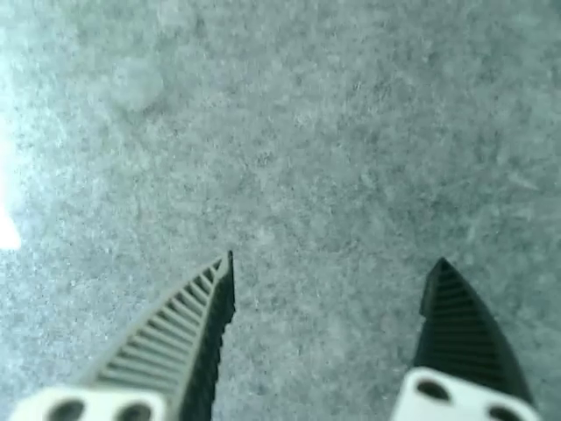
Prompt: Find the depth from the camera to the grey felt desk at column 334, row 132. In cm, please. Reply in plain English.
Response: Along the camera's viewing axis, the grey felt desk at column 334, row 132 is 19.5 centimeters out.

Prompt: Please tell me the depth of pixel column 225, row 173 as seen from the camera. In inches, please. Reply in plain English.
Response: The estimated depth of pixel column 225, row 173 from the camera is 8.0 inches.

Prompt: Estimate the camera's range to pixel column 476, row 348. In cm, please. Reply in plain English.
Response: From the viewpoint of this photo, pixel column 476, row 348 is 9.0 centimeters away.

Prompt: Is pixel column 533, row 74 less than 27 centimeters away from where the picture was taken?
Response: yes

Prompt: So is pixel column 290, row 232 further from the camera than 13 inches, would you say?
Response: no

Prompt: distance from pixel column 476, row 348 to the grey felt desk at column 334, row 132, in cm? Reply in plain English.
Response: Pixel column 476, row 348 and the grey felt desk at column 334, row 132 sit about 12.8 centimeters from each other.

